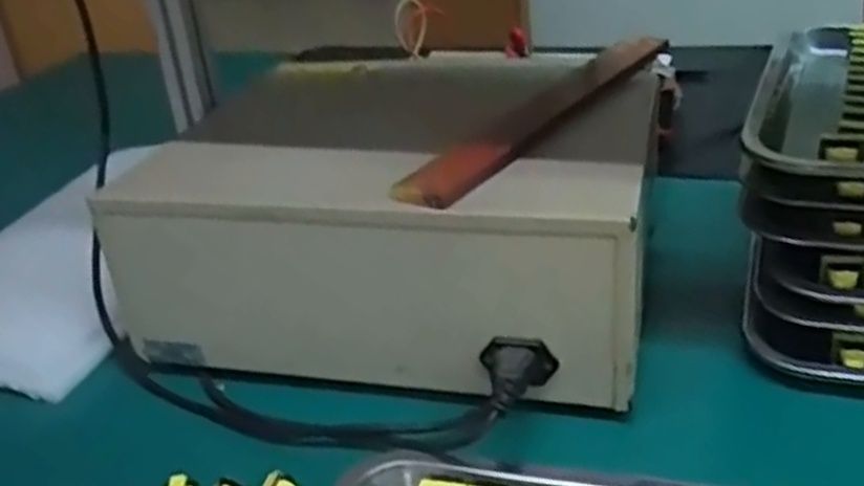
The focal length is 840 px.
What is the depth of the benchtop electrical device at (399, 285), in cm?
61.1
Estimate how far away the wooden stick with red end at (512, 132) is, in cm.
57.7
